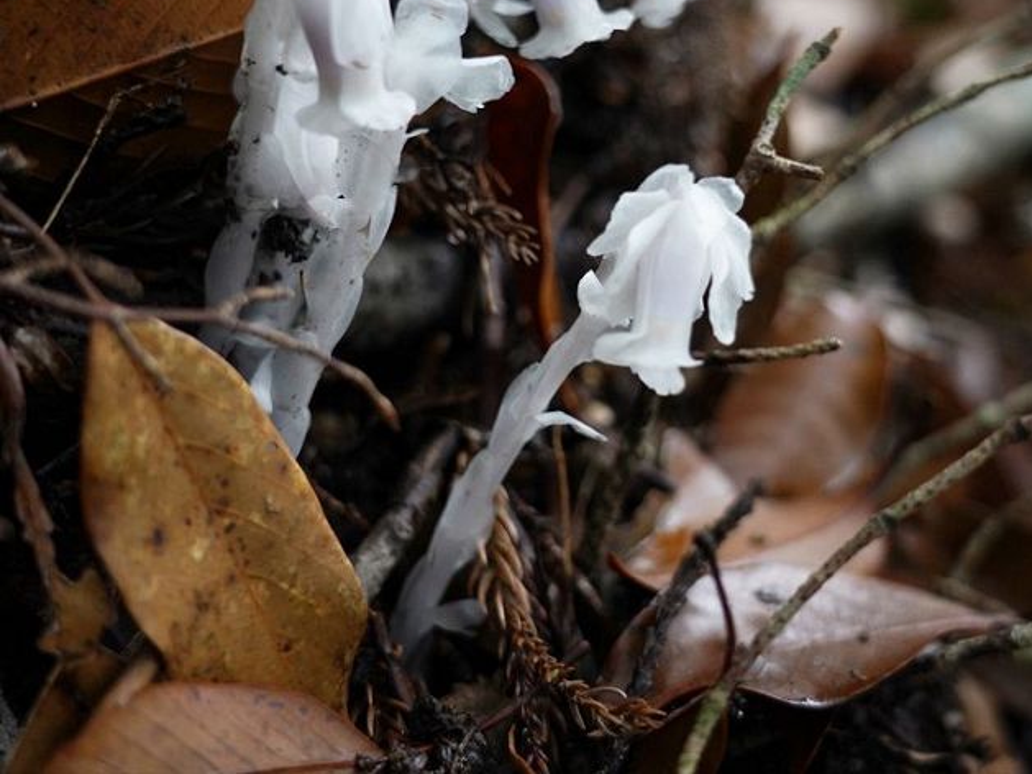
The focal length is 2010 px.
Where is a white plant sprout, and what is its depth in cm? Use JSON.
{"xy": [327, 135], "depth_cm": 19.9}
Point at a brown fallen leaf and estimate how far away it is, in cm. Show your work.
Pixel: (212, 520)
Edge pixels: (97, 323), (337, 707)
Span in the image = sqrt((337 - 97)^2 + (707 - 323)^2) = 453 px
Physical span ≈ 4.4 cm
Distance from the camera = focal length * physical span / span in the image = 2010 * 4.4 / 453 = 19.5 cm
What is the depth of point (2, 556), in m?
0.204
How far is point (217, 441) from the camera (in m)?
0.194
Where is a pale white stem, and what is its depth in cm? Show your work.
Pixel: (486, 481)
Edge pixels: (397, 638), (584, 314)
Span in the image = sqrt((584 - 397)^2 + (638 - 314)^2) = 374 px
Physical span ≈ 4.1 cm
Distance from the camera = focal length * physical span / span in the image = 2010 * 4.1 / 374 = 22.0 cm
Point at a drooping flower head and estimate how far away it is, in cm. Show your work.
Pixel: (668, 273)
Edge pixels: (635, 373), (704, 177)
Span in the image = sqrt((704 - 635)^2 + (373 - 177)^2) = 208 px
Physical span ≈ 2.0 cm
Distance from the camera = focal length * physical span / span in the image = 2010 * 2.0 / 208 = 19.3 cm
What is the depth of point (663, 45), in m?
0.312
